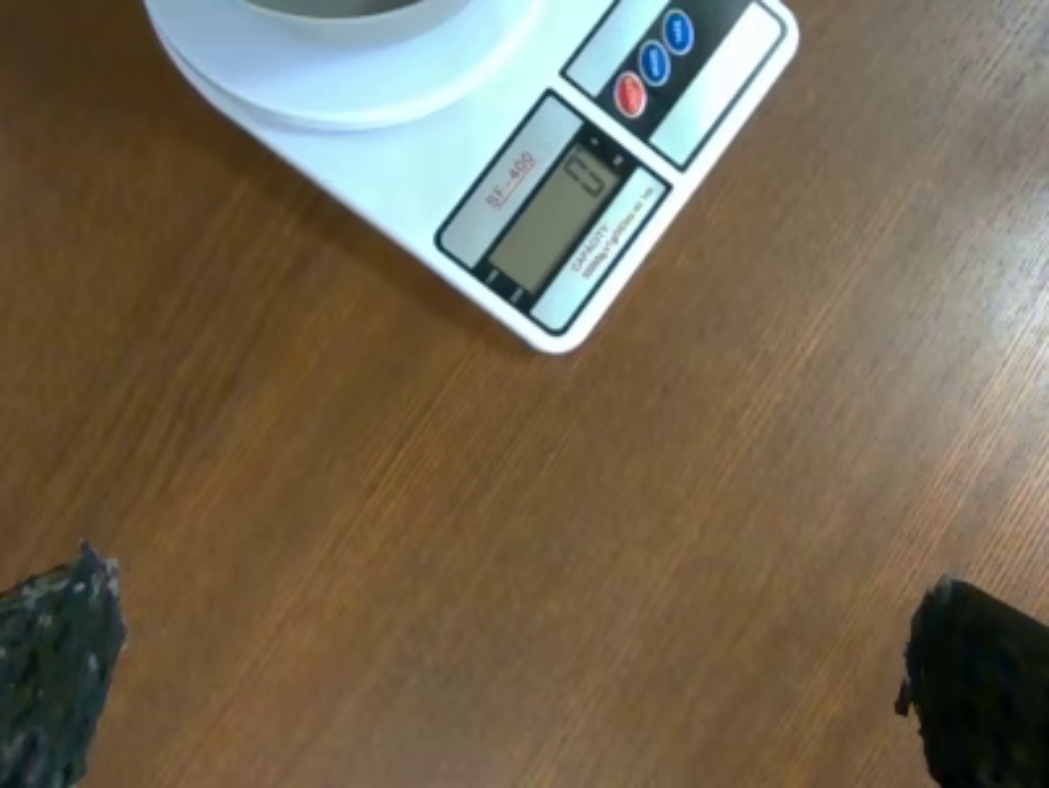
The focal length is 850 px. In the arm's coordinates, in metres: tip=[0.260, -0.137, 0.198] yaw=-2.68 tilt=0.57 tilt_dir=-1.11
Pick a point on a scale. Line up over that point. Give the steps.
Scale: at (517, 136)
Going straight down, the gripper lands at: (523, 479)
Offset right in the picture ≈ -0.003 m
Offset up in the picture ≈ 0.118 m
Picture right, in the arm's axes = (cos(yaw), sin(yaw)) = (cos(-2.68), sin(-2.68)) = (-0.895, -0.445)
Picture up, in the arm's axes = (-sin(yaw), cos(yaw)) = (0.445, -0.895)
Move = offset right · picture right + offset up · picture up = -0.003 · (-0.895, -0.445) + 0.118 · (0.445, -0.895) = (0.055, -0.104) m
New position = tip + move = (0.260, -0.137) + (0.055, -0.104) = (0.315, -0.241) m
Length of the move = √(0.055² + (-0.104)²) = 0.118 m
Lined up before moving (within 0.02 m)? 0.118 ≥ 0.02, so no
